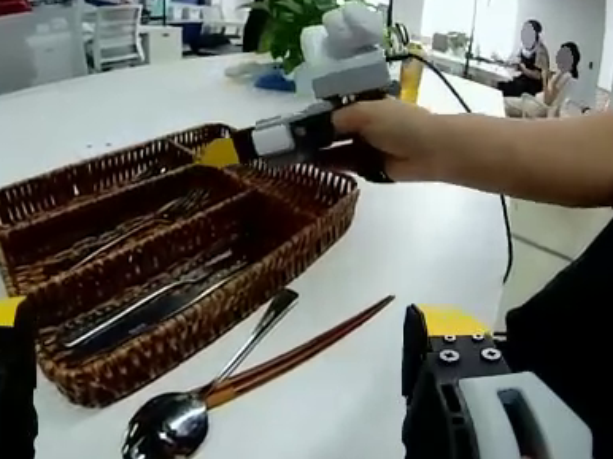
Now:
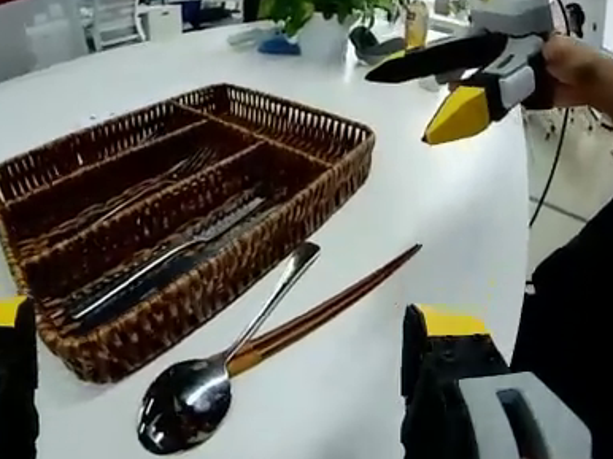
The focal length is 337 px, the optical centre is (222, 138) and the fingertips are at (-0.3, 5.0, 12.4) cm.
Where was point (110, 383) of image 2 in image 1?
[98, 408]
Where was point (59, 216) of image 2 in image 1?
[54, 246]
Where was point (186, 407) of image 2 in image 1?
[168, 432]
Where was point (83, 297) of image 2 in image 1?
[75, 327]
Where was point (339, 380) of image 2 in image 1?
[312, 414]
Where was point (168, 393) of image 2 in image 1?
[152, 419]
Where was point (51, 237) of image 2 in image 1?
[46, 265]
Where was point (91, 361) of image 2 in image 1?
[82, 387]
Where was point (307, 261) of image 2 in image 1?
[286, 307]
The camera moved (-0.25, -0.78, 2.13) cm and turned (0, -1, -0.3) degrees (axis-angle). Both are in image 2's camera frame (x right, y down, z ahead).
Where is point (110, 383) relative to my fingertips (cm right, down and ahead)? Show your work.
Match in image 1: (98, 408)
Lens distortion: too large to triangulate
Estimated depth ≈ 16.5 cm
Right of the camera ≈ -7.2 cm
Down from the camera ≈ 15.7 cm
Offset = (right, down, depth) - fingertips = (-7.2, 15.7, 16.5) - (-0.3, 5.0, 12.4) = (-6.9, 10.7, 4.1) cm
Is that point where the fingertips would close? no
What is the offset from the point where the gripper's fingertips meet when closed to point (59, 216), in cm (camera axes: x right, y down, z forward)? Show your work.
Match in image 1: (54, 246)
Lens distortion: too large to triangulate
Estimated depth ≈ 29.9 cm
Right of the camera ≈ -16.1 cm
Down from the camera ≈ 7.7 cm
Offset = (right, down, depth) - fingertips = (-16.1, 7.7, 29.9) - (-0.3, 5.0, 12.4) = (-15.8, 2.7, 17.5) cm
Is that point where the fingertips would close? no
